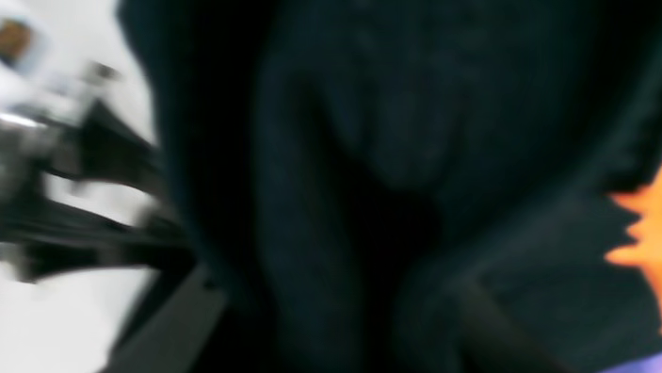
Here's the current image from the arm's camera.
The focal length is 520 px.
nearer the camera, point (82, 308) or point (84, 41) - point (82, 308)
